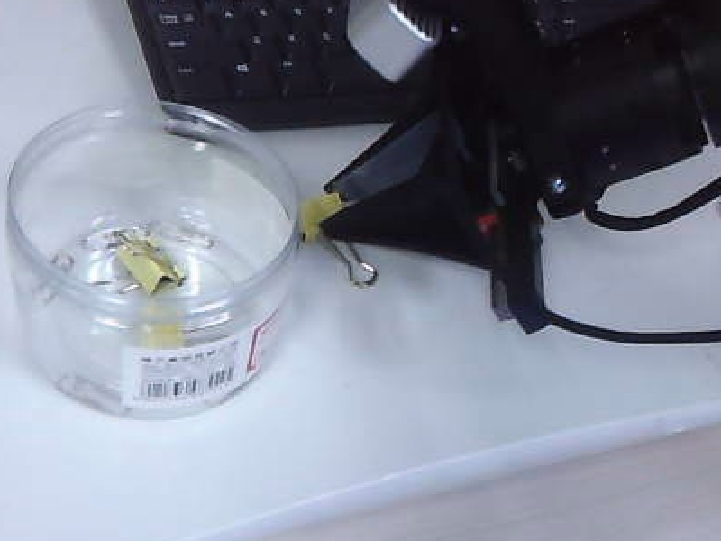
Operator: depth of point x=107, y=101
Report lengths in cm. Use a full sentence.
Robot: Point x=107, y=101 sits 40.4 centimetres from the camera.
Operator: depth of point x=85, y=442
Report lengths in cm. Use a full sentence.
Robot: Point x=85, y=442 sits 28.4 centimetres from the camera.
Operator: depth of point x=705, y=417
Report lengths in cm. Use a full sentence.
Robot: Point x=705, y=417 sits 36.5 centimetres from the camera.
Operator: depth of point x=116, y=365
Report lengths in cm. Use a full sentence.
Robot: Point x=116, y=365 sits 27.0 centimetres from the camera.
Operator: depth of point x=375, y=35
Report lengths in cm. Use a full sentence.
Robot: Point x=375, y=35 sits 26.0 centimetres from the camera.
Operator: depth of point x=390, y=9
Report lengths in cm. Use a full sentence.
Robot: Point x=390, y=9 sits 25.2 centimetres from the camera.
